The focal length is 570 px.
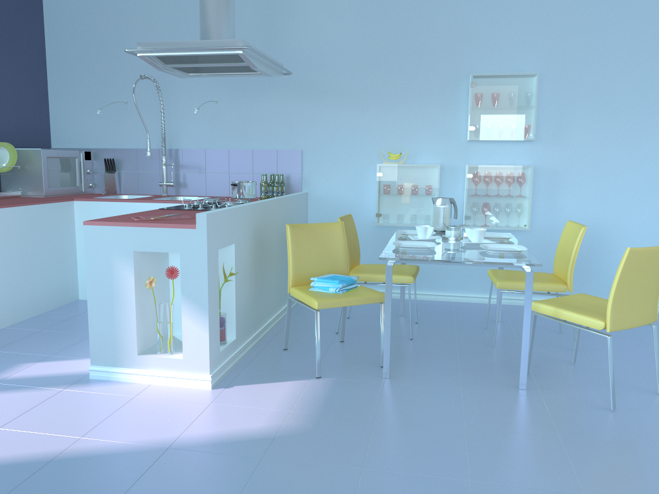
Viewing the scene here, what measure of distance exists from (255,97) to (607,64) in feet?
8.24

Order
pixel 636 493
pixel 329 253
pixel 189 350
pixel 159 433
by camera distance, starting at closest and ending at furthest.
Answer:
pixel 636 493, pixel 159 433, pixel 189 350, pixel 329 253

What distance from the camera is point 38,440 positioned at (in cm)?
211

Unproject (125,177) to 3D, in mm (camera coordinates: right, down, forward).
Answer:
(-1670, -566, 4666)

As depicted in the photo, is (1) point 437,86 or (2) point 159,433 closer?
(2) point 159,433

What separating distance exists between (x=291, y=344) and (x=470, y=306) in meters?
1.54

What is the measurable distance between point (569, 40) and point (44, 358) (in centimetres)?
383

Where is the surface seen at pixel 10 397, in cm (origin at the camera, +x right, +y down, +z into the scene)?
(-139, 66, 248)

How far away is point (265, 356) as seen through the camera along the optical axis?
304 centimetres

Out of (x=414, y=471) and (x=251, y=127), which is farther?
(x=251, y=127)

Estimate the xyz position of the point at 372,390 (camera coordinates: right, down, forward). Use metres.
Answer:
(0.20, 0.66, 2.60)

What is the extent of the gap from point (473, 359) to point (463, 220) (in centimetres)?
145

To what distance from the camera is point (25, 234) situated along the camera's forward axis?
12.0ft

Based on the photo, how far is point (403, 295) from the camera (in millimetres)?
3850

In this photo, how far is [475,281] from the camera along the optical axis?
14.0 ft

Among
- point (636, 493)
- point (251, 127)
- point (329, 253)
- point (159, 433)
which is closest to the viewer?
point (636, 493)

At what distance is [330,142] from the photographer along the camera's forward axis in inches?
170

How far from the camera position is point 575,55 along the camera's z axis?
391cm

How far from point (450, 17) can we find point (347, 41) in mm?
748

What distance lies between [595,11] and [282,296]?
285 centimetres

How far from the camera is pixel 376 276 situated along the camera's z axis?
3355mm

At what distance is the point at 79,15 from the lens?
4.56 meters

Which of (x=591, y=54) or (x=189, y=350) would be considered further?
(x=591, y=54)
